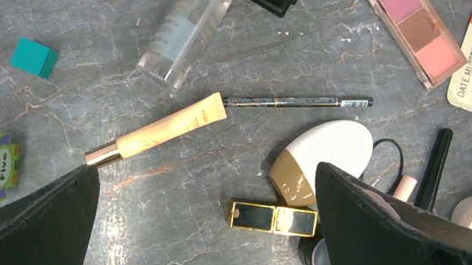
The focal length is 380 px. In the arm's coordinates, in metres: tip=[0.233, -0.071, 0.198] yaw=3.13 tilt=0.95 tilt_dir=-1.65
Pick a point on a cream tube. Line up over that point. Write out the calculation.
Cream tube: pixel (202, 113)
Going straight down, the gripper lands at: (187, 159)
Gap right in the picture ≈ 0.013 m
Gap up in the picture ≈ 0.040 m
Picture right, in the arm's axes = (cos(yaw), sin(yaw)) = (cos(3.13), sin(3.13)) = (-1.000, 0.012)
Picture up, in the arm's axes = (-sin(yaw), cos(yaw)) = (-0.012, -1.000)
Move = gap right × picture right + gap up × picture up = 0.013 × (-1.000, 0.012) + 0.040 × (-0.012, -1.000) = (-0.013, -0.040) m
Goal = tip + move = (0.233, -0.071) + (-0.013, -0.040) = (0.220, -0.111) m
Distance to move = √((-0.013)² + (-0.040)²) = 0.042 m
Lined up already (within 0.02 m)? 0.042 ≥ 0.02, so no
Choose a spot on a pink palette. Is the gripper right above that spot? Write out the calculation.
Pink palette: pixel (402, 6)
Going straight down, the gripper lands at: (187, 159)
Gap right in the picture ≈ 0.203 m
Gap up in the picture ≈ 0.141 m
Picture right, in the arm's axes = (cos(yaw), sin(yaw)) = (cos(3.13), sin(3.13)) = (-1.000, 0.012)
Picture up, in the arm's axes = (-sin(yaw), cos(yaw)) = (-0.012, -1.000)
Move = gap right × picture right + gap up × picture up = 0.203 × (-1.000, 0.012) + 0.141 × (-0.012, -1.000) = (-0.205, -0.139) m
Goal = tip + move = (0.233, -0.071) + (-0.205, -0.139) = (0.028, -0.210) m
Distance to move = √((-0.205)² + (-0.139)²) = 0.248 m
Lined up (within 0.02 m)? 0.248 ≥ 0.02, so no
